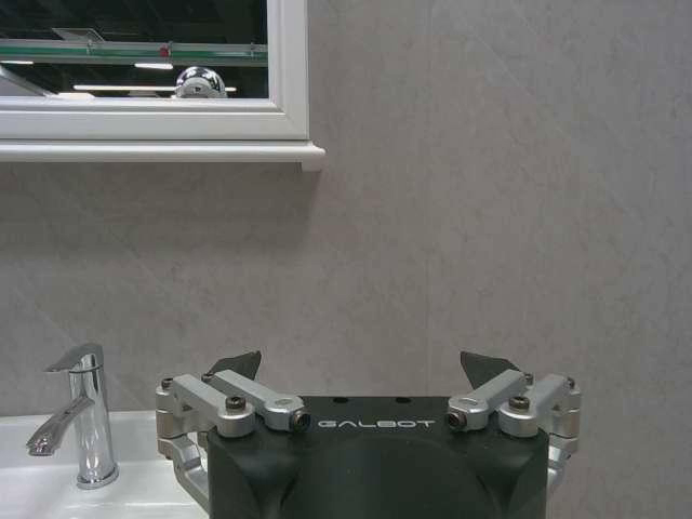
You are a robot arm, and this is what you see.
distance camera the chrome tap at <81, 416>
roughly 0.553 meters
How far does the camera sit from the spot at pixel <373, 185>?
roughly 0.617 meters
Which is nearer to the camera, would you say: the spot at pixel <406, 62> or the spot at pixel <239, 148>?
the spot at pixel <239, 148>
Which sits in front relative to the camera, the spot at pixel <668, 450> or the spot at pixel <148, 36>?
the spot at pixel <148, 36>
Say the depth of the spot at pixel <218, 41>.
roughly 0.550 meters
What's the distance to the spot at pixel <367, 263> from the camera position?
roughly 0.633 meters
